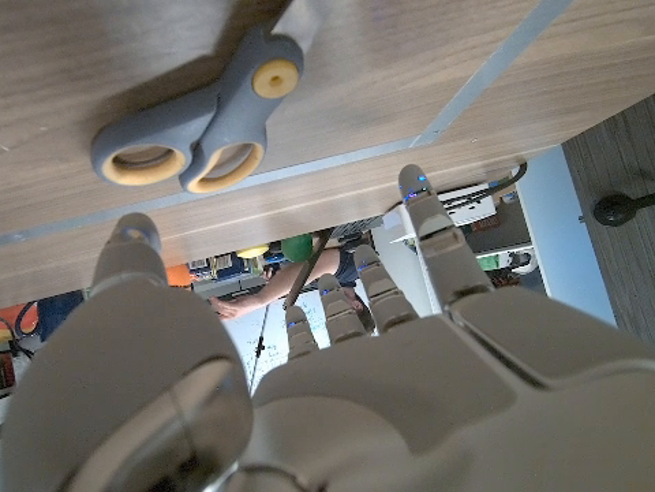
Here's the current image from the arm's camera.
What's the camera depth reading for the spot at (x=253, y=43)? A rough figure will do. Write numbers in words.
Four inches

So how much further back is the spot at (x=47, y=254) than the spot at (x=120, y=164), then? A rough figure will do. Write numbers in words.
Four inches

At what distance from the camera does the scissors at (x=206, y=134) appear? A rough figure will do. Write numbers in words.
Five inches

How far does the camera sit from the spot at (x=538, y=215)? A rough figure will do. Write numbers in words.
Fifty-three inches

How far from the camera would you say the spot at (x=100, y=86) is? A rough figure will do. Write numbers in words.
Four inches

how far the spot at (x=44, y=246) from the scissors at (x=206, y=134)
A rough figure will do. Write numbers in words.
Eight inches

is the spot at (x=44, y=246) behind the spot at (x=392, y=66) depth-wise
Yes

